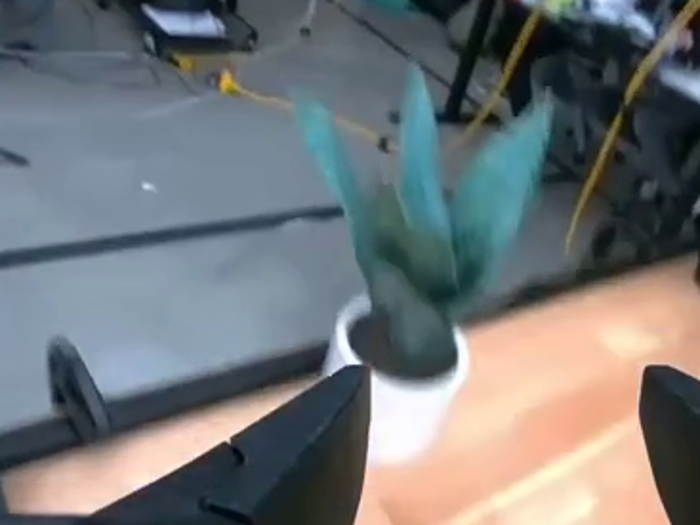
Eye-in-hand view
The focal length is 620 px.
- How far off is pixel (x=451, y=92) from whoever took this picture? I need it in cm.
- Roughly 343.3 cm.
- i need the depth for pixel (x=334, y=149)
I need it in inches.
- Roughly 14.5 in.
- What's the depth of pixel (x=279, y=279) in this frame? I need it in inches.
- Roughly 77.9 in.
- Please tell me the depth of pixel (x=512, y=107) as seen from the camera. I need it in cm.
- Roughly 318.0 cm.
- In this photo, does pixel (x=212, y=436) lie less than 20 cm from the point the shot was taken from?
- No.
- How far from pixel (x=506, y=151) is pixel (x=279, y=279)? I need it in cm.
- Roughly 162.6 cm.
